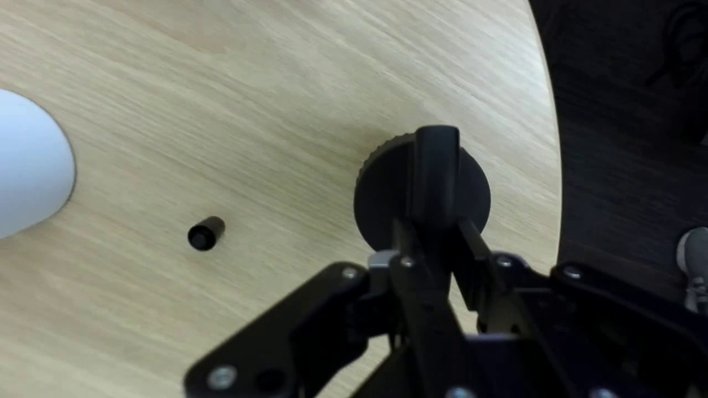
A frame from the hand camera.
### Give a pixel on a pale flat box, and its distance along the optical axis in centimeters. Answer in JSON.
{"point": null, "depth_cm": null}

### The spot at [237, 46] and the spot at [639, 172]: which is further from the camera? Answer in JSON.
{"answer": "spot at [639, 172]"}

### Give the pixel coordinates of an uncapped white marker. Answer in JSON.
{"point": null}

